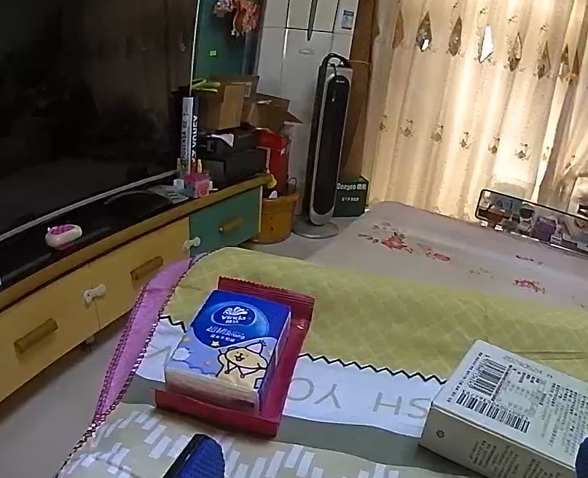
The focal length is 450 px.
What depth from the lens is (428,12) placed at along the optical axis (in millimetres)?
2455

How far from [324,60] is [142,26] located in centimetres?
98.0

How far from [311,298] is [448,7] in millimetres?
2701

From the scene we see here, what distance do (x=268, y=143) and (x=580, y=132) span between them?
1.845 m

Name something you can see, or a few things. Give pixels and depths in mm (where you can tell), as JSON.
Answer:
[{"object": "blue tissue pack", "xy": [232, 347], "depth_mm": 237}, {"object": "pale green carton", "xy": [534, 427], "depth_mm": 177}, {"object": "red packet", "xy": [286, 365], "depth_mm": 255}, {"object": "television", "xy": [13, 124]}]

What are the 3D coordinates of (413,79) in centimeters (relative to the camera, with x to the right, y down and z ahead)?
(68.8, -101.8, 261.2)

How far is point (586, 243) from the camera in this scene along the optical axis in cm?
206.2

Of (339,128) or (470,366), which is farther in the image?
(339,128)

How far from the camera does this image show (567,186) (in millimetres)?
2422

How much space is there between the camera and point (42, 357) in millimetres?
1198

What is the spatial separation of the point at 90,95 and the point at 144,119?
309 mm

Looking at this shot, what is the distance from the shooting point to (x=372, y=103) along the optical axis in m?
2.762

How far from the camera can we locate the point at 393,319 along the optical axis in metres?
0.298

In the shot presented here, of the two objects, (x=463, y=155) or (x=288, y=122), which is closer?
(x=288, y=122)

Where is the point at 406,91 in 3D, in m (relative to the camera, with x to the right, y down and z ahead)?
(0.658, -0.942, 2.652)

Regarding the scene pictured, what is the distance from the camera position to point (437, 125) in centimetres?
263.8

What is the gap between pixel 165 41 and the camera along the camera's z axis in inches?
67.84

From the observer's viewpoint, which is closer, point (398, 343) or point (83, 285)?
point (398, 343)
